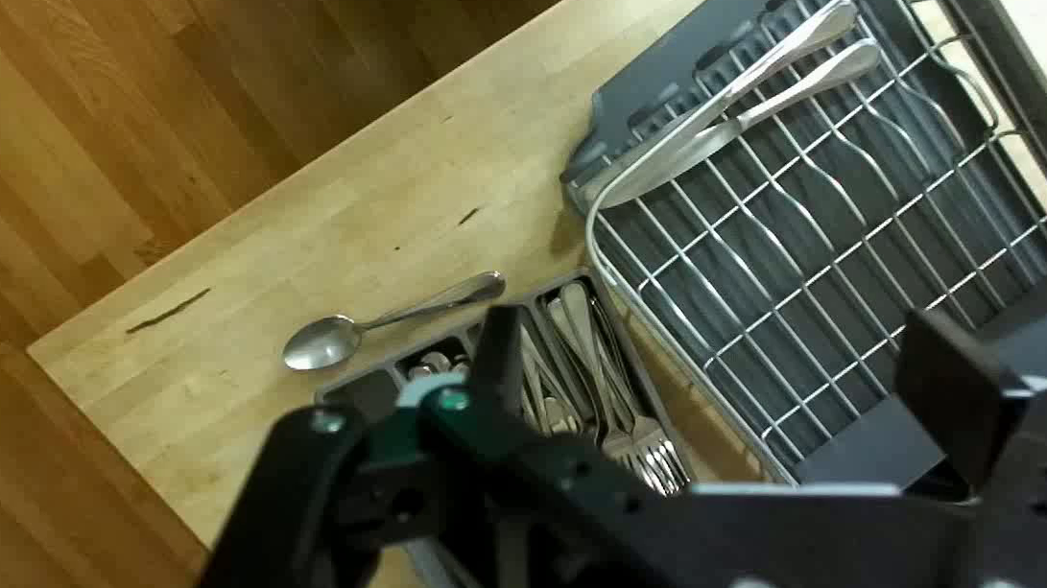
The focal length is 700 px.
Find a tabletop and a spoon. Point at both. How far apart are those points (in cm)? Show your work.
Tabletop: at (376, 216), depth ≈ 59.1 cm
Spoon: at (397, 317), depth ≈ 60.9 cm
Gap across the image ≈ 8.8 cm
Depth gap = 60.9 − 59.1 = 1.8 cm
Distance = √(gap across the image² + depth gap²) = √(8.8² + 1.8²) = 9.0 cm
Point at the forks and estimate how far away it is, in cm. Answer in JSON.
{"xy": [647, 451], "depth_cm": 60.6}
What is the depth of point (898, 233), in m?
0.582
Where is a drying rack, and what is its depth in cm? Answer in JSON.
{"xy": [819, 293], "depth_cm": 58.9}
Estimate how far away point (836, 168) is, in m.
0.564
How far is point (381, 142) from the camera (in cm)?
57.6
